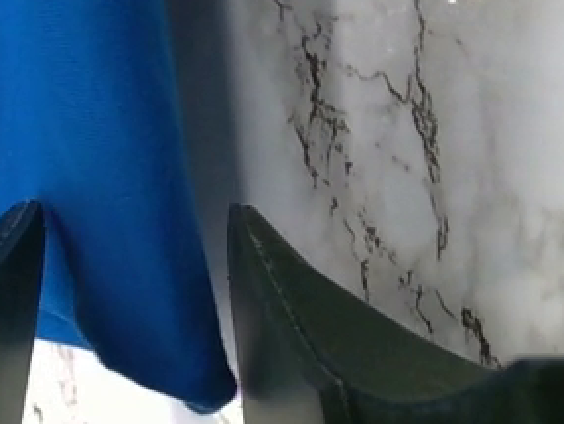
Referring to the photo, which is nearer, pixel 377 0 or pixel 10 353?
pixel 10 353

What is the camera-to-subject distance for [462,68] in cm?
14.2

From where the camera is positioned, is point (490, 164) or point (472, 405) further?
point (490, 164)

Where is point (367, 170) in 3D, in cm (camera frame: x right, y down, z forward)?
(1.6, -0.8, 15.2)

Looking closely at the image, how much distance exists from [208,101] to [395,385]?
12.8cm

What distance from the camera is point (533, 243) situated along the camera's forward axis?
0.468ft

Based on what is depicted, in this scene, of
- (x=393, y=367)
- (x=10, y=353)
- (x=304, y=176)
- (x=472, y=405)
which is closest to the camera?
(x=472, y=405)

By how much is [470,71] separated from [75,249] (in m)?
0.080

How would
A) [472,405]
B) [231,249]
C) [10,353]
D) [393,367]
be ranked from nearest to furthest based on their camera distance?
[472,405]
[393,367]
[10,353]
[231,249]

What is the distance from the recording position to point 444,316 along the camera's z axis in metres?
0.151

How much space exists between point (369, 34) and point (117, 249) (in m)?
0.062

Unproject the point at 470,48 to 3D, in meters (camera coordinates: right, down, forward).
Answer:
(0.033, -0.029, 0.141)

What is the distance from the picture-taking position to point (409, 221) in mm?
150

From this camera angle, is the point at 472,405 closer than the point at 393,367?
Yes

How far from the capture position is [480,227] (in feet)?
0.477

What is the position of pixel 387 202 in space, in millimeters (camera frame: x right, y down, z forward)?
(20, -2, 151)

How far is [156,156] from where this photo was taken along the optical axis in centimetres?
14.0

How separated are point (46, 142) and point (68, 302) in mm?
32

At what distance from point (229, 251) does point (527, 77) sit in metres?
0.060

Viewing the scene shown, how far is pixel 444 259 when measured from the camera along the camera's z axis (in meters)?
0.149

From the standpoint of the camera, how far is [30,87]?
14.2 cm

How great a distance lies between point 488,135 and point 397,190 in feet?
0.063

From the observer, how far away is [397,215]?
0.496 ft
